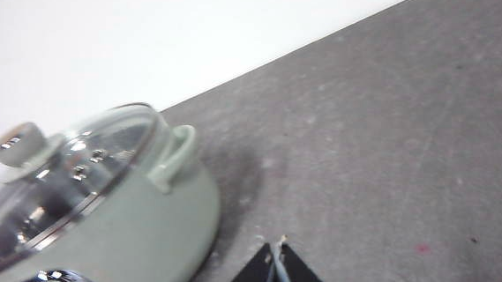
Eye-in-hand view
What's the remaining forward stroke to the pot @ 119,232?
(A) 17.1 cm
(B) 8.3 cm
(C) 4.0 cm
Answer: A
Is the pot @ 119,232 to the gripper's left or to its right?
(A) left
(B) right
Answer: A
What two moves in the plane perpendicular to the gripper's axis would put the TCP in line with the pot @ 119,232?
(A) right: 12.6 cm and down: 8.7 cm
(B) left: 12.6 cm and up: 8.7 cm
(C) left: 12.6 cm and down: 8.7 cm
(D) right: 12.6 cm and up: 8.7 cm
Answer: C
